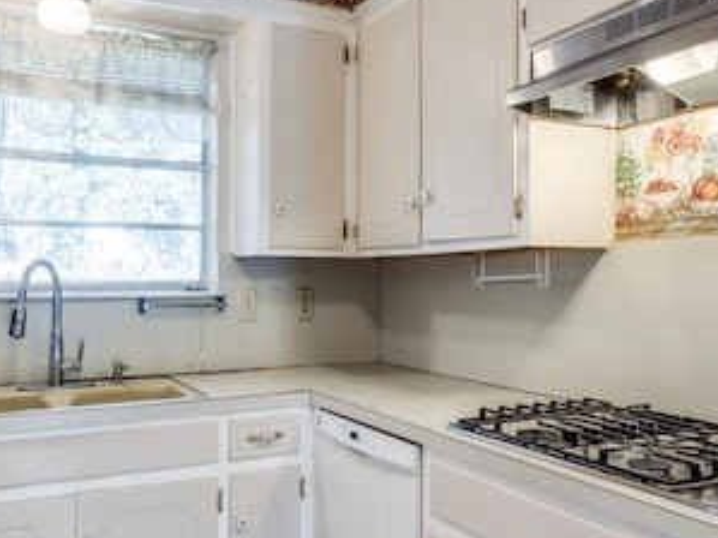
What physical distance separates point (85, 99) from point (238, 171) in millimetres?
586

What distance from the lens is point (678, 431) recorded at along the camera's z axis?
1572 mm

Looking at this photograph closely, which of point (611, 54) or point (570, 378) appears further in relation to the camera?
point (570, 378)

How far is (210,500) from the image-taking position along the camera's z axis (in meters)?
2.07

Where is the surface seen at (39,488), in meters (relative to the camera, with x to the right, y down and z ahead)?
(-0.83, 0.57, 1.85)

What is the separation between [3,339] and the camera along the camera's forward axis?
7.59ft

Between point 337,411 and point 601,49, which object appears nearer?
point 601,49

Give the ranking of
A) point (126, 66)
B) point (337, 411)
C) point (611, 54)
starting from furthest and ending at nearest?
1. point (126, 66)
2. point (337, 411)
3. point (611, 54)

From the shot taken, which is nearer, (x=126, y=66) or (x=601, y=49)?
(x=601, y=49)

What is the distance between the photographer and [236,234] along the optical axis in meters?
2.66

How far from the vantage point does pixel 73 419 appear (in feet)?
6.19

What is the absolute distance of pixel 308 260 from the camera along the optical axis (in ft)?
9.31

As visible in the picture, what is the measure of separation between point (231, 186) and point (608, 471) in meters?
1.81

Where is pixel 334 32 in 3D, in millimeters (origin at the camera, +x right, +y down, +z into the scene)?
(-92, -865, 2621)

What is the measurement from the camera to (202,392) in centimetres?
219

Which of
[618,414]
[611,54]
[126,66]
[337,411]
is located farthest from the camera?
[126,66]

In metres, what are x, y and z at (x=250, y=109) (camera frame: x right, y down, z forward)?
(-0.39, -0.57, 2.55)

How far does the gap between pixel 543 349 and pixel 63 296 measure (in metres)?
1.54

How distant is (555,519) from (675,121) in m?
1.02

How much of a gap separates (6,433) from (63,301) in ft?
2.14

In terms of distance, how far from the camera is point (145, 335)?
2531 mm

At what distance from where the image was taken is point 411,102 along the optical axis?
226 cm

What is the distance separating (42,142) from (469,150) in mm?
1448
